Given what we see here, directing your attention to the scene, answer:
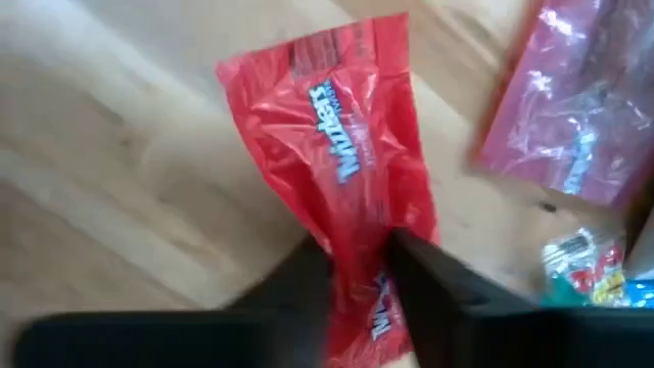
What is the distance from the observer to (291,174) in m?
0.08

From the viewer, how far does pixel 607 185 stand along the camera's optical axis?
0.309 ft

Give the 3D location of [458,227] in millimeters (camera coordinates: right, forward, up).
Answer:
(37, 97, -13)

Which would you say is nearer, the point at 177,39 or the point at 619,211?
the point at 177,39

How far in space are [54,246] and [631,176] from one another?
0.533 ft

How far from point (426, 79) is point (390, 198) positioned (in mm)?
32

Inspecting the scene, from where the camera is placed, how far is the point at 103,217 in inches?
3.49

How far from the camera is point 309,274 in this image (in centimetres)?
7.2

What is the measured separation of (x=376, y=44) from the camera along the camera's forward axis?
2.98 inches

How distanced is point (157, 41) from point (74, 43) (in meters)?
0.02

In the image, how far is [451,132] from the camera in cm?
8.8

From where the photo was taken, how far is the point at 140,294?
97mm

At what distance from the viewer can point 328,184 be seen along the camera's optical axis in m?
0.08

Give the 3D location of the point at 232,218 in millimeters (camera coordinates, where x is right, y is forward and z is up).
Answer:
(-28, 92, -10)

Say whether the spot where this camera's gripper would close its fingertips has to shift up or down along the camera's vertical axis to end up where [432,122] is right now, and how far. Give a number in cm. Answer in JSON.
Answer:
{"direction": "up", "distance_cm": 3.5}

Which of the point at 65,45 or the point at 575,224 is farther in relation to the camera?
the point at 575,224

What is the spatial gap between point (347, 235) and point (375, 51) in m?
0.04

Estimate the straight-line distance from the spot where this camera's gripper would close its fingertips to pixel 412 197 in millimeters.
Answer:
29

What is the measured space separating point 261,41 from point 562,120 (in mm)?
81

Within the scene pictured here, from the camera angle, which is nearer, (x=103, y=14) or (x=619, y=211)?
(x=103, y=14)

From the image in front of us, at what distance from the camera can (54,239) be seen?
0.09 metres

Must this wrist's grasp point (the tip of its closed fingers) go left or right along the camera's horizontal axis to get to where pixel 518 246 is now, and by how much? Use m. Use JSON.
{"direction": "right", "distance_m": 0.046}

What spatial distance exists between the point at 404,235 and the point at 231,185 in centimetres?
5.0

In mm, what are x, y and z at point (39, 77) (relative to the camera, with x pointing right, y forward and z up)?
(-69, 77, 25)

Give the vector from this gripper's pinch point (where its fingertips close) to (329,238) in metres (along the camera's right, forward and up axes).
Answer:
(-0.011, -0.030, 0.005)
